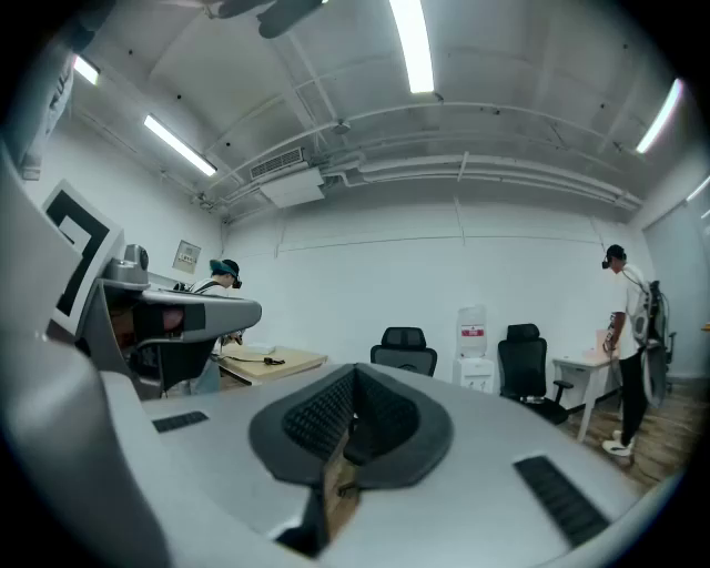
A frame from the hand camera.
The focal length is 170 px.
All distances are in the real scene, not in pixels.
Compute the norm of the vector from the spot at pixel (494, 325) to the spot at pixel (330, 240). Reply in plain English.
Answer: The spot at pixel (494, 325) and the spot at pixel (330, 240) sit about 2.11 m from each other.
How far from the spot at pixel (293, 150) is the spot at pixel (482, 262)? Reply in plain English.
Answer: Measured point to point, the spot at pixel (482, 262) and the spot at pixel (293, 150) are 2.42 m apart.
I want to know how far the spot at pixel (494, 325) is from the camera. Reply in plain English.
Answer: From the lens, the spot at pixel (494, 325) is about 1.35 m away.
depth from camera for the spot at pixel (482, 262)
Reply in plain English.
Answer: The distance from the camera to the spot at pixel (482, 262) is 1.52 m.
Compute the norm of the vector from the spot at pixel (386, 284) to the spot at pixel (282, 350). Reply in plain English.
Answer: Measured point to point, the spot at pixel (386, 284) and the spot at pixel (282, 350) are 1.37 m apart.
